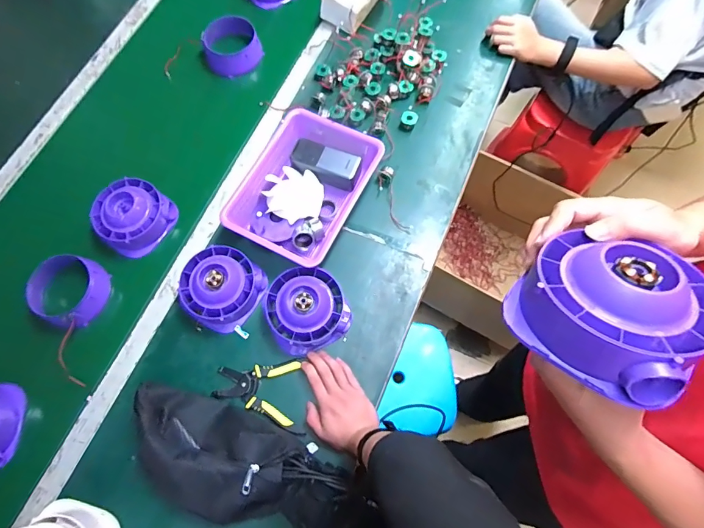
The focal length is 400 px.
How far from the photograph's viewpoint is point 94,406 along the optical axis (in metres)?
0.616

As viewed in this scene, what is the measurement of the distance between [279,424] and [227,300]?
0.695 ft

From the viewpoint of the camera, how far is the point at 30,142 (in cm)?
76.1

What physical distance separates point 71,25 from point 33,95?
194mm

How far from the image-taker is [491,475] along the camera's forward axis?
75.5 centimetres

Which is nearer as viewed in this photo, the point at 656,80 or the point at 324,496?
the point at 324,496

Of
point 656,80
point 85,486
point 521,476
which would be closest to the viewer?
point 85,486

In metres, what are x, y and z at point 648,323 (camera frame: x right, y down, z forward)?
(0.211, 0.043, 0.305)

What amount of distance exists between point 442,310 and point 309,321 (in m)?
0.868

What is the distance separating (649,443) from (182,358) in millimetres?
629

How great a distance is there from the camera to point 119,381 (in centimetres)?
63.2

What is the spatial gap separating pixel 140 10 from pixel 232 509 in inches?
41.60

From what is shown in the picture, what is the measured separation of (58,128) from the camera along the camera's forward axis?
78.6 cm

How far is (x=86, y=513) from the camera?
0.561 m

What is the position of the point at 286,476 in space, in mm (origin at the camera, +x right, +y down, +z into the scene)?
(-94, 303, 562)

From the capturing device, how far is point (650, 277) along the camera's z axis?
311mm

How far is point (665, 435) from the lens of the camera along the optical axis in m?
0.398

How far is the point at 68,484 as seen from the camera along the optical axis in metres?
0.578

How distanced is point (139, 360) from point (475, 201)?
1208 millimetres

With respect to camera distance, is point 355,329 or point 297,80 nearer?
point 355,329

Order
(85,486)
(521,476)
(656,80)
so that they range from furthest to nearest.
(656,80) → (521,476) → (85,486)

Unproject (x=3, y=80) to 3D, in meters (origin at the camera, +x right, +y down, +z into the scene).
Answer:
(-0.782, -0.412, 0.829)

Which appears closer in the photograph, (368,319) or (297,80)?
(368,319)
